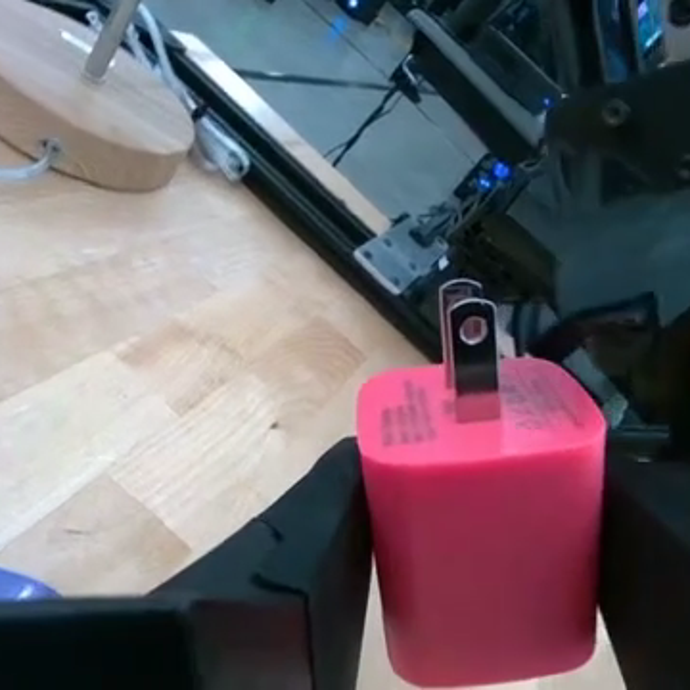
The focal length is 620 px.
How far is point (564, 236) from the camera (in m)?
0.10
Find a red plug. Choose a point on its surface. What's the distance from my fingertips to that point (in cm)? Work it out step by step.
Where the fingertips would meet: pixel (471, 460), depth: about 11.0 cm
Red plug: pixel (482, 447), depth: about 8.0 cm
Ahead = object depth - fingertip depth = 8.0 - 11.0 = -3.0 cm
Right of the fingertips: about -0.1 cm
Down from the fingertips: about -0.7 cm
Straight-line distance = sqrt(ahead^2 + right^2 + down^2) = sqrt((-3.0)^2 + (-0.1)^2 + (-0.7)^2) = 3.1 cm
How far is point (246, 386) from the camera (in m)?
0.34
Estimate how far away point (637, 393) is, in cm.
16.4
